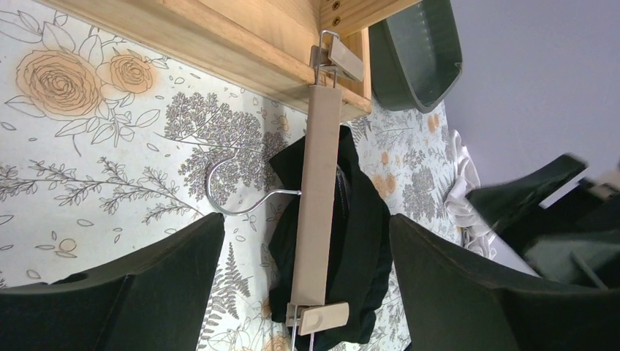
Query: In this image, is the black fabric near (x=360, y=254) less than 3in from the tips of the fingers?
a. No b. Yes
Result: a. No
